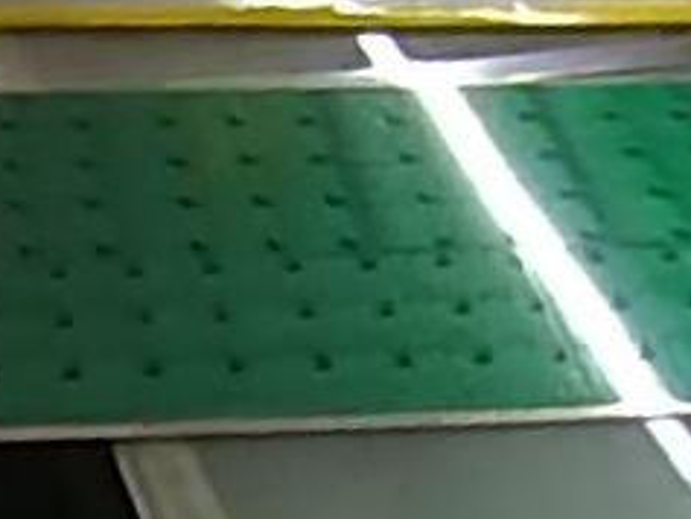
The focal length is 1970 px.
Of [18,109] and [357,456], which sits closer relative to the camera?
[357,456]

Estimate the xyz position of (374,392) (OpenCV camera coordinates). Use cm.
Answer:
(1.5, 6.9, 103.4)

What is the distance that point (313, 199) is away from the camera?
3.727ft

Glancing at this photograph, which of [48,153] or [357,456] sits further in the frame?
[48,153]

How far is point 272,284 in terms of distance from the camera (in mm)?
1081

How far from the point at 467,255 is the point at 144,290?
0.18 metres

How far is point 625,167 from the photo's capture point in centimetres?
125.7

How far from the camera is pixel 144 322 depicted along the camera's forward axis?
1040 mm

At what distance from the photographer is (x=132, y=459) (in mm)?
971

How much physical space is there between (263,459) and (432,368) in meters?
0.11

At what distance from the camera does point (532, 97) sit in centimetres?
131.2

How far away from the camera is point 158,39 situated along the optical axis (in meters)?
1.35

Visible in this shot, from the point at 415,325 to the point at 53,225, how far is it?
0.21 metres

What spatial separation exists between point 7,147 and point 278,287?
199 mm

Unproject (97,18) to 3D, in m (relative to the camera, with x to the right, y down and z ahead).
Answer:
(-0.166, -0.162, 1.317)

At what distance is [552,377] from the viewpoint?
104.9 centimetres

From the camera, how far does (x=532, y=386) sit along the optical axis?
104.6 centimetres

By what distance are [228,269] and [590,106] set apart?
321mm

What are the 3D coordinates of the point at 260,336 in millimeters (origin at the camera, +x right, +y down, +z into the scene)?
(-45, 41, 1048)

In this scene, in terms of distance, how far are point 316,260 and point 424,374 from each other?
93mm
